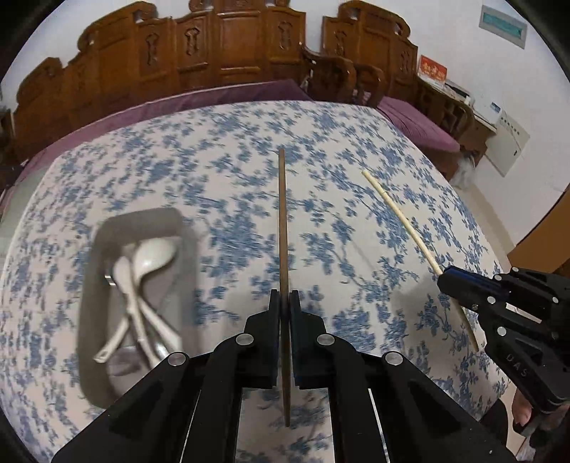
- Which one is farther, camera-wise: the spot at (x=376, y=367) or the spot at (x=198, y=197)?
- the spot at (x=198, y=197)
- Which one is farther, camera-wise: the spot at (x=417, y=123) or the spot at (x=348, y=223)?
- the spot at (x=417, y=123)
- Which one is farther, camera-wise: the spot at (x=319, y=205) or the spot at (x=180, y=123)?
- the spot at (x=180, y=123)
